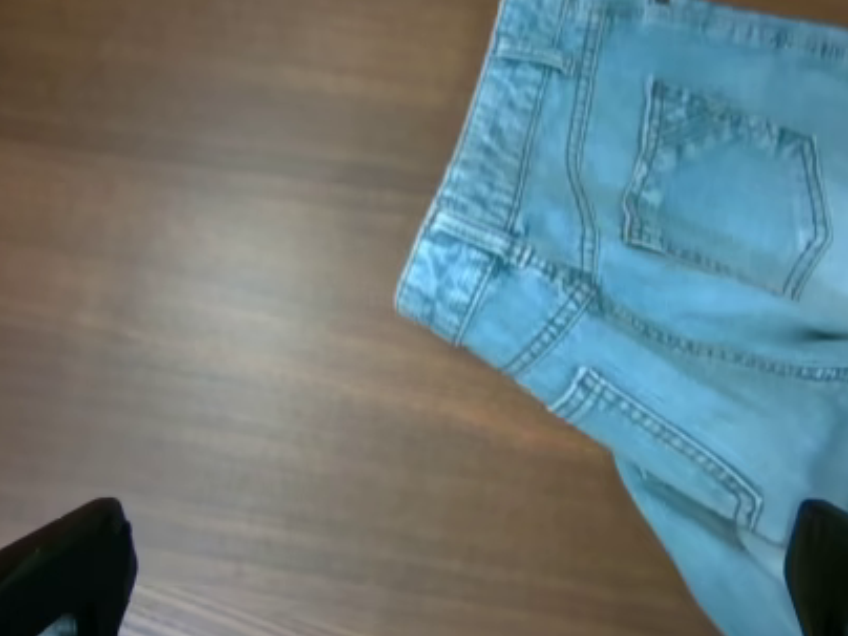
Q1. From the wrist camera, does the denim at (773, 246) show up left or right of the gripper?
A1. right

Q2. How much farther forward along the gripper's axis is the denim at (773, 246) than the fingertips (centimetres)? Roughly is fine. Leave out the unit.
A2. 31

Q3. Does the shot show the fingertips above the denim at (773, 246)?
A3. no

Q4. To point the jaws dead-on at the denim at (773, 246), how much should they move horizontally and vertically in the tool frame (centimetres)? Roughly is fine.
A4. right: 18; down: 8

